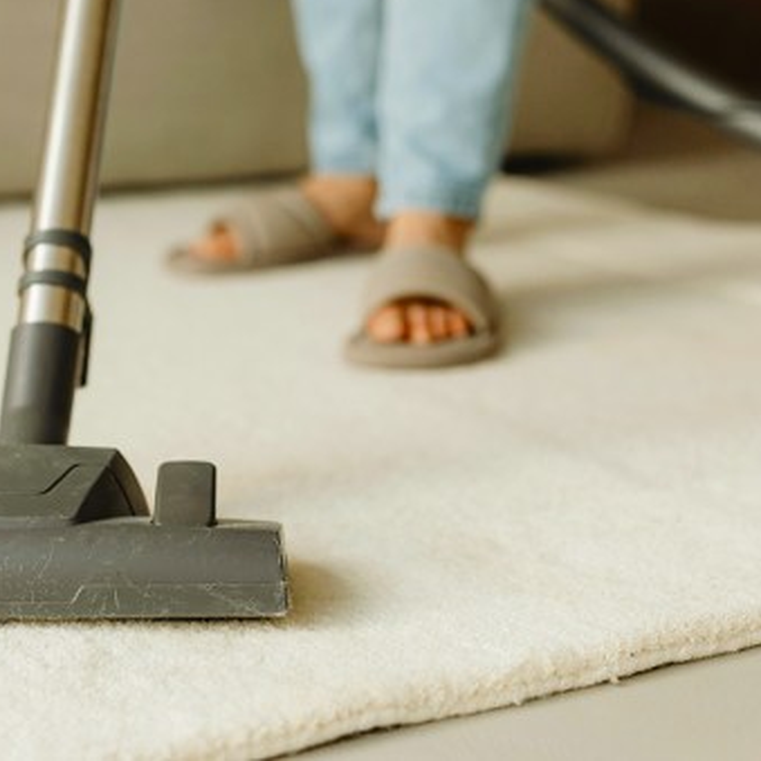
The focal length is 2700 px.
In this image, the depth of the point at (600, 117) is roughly 2.76m.
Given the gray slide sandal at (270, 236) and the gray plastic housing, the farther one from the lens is the gray slide sandal.
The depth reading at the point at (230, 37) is 2.58m.
